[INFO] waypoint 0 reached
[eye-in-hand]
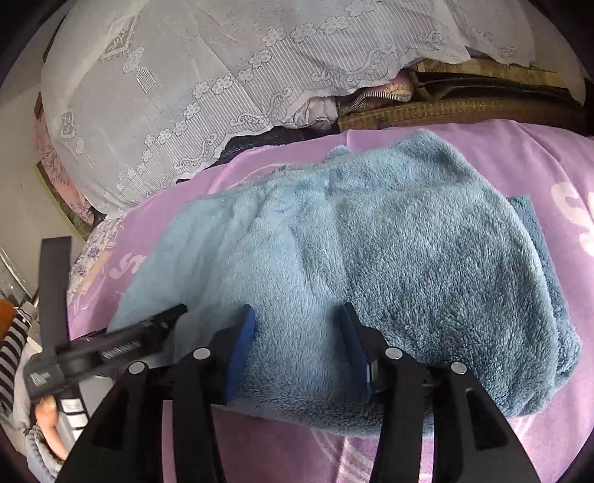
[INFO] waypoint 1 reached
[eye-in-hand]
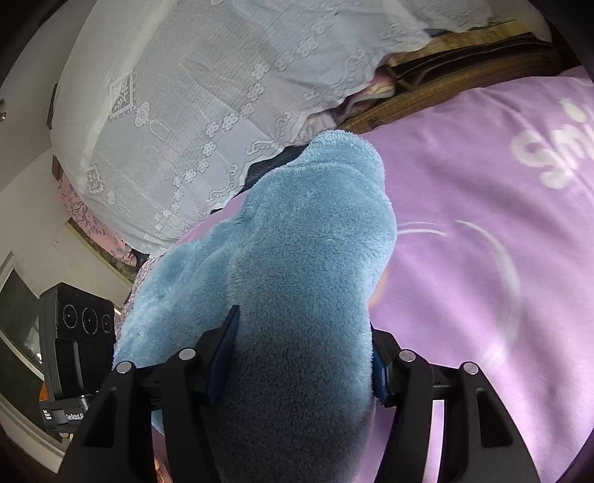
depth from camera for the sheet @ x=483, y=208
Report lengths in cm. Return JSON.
{"value_cm": 12.7}

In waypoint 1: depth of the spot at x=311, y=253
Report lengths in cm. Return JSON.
{"value_cm": 10.4}

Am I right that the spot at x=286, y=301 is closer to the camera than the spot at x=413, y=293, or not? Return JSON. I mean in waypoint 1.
{"value": true}

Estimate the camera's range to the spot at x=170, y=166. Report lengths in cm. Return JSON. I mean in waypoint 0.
{"value_cm": 56.6}

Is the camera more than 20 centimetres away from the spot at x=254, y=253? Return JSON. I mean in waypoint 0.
{"value": false}

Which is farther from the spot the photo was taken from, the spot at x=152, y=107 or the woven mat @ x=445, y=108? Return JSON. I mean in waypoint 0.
{"value": "spot at x=152, y=107"}

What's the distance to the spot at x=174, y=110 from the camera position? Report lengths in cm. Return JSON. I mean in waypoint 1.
{"value_cm": 48.8}

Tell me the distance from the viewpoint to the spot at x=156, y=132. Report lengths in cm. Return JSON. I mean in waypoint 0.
{"value_cm": 48.8}

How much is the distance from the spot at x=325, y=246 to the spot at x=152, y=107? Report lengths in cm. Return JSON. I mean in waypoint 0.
{"value_cm": 63.9}

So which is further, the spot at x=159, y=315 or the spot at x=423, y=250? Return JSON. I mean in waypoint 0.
{"value": "spot at x=159, y=315"}

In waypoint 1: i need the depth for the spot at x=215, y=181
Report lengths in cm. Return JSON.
{"value_cm": 64.9}

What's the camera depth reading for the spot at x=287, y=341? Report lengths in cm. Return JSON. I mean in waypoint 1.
{"value_cm": 8.6}

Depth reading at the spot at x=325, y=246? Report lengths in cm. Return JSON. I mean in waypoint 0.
{"value_cm": 14.7}

